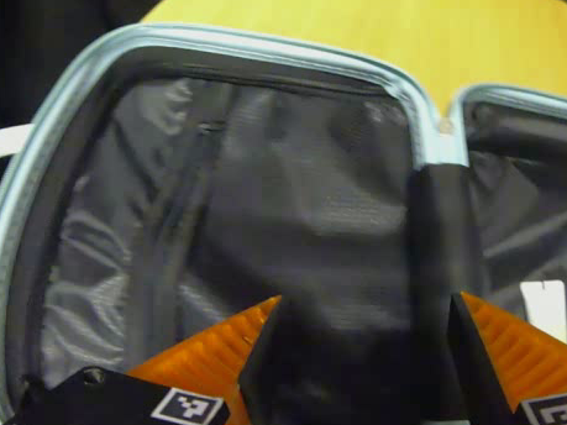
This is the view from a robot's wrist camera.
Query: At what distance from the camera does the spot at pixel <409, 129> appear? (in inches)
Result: 9.0 in
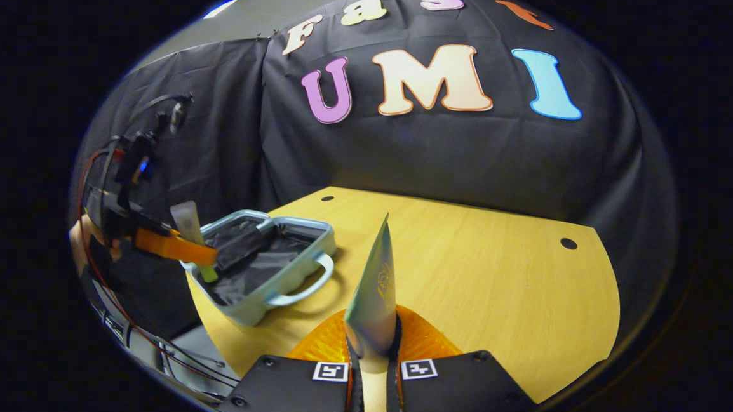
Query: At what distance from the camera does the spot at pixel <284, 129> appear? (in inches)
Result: 36.8 in
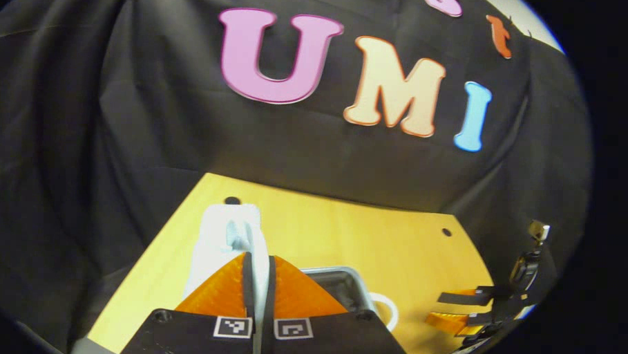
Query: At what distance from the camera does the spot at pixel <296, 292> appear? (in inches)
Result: 3.8 in
